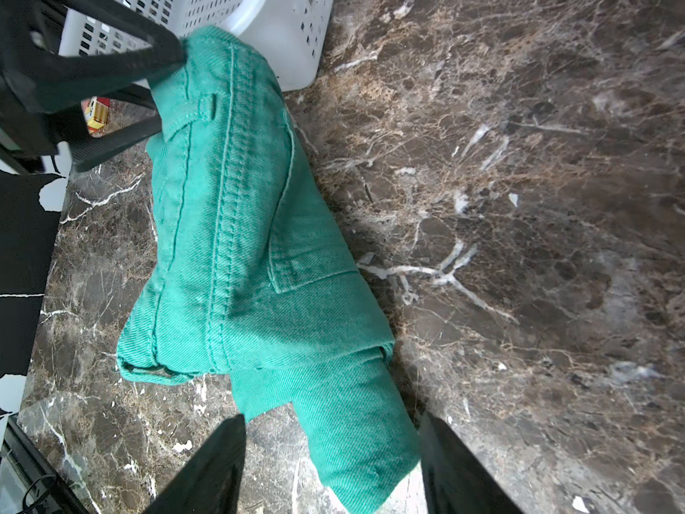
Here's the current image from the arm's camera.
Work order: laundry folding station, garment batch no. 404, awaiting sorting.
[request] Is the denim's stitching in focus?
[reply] Yes, the stitching is clear enough to make out.
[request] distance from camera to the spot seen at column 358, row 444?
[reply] The camera is separated from the spot seen at column 358, row 444 by 6.1 inches.
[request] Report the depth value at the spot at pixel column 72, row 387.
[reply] From where the picture was taken, the spot at pixel column 72, row 387 is about 15.6 inches away.
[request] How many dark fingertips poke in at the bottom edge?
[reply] Two
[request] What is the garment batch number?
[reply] No. 404
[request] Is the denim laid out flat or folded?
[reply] It is folded up and bunched.
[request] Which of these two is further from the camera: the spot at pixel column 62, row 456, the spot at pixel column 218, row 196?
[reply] Given the spot at pixel column 62, row 456 and the spot at pixel column 218, row 196, the farther one from the lens is the spot at pixel column 62, row 456.
